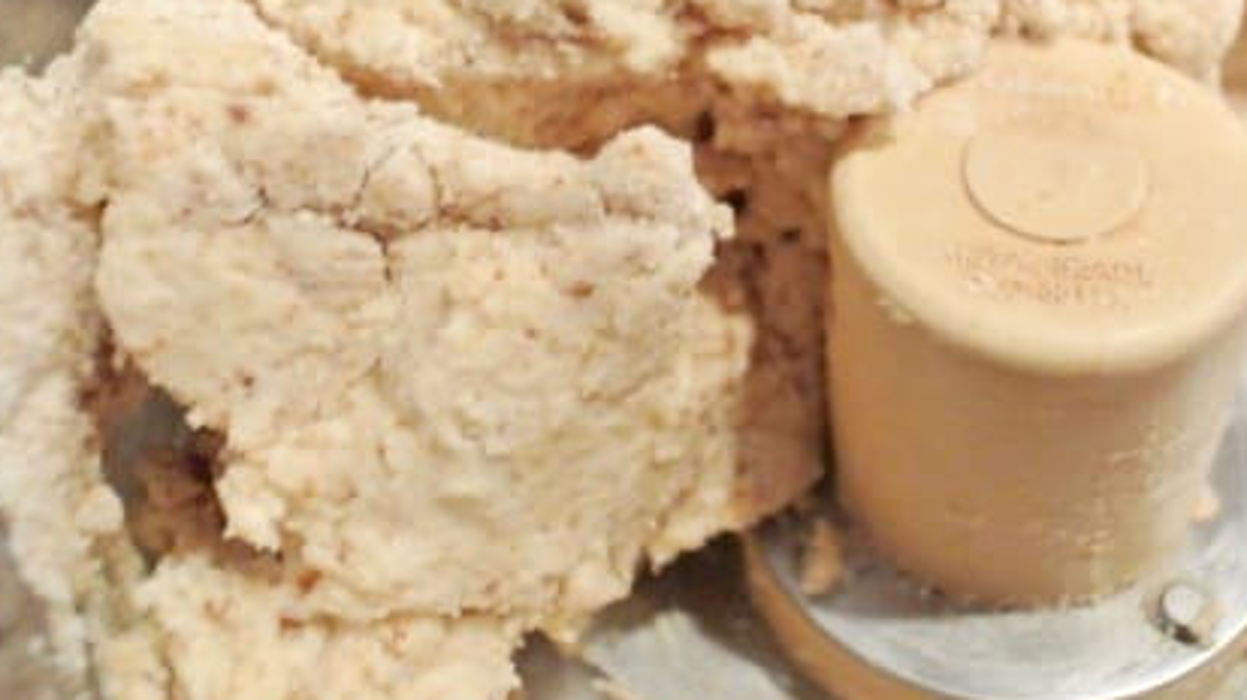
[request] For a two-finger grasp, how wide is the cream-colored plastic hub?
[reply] Around 0.045 meters.
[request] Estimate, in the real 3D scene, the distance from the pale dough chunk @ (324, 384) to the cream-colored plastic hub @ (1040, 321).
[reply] Around 0.074 meters.
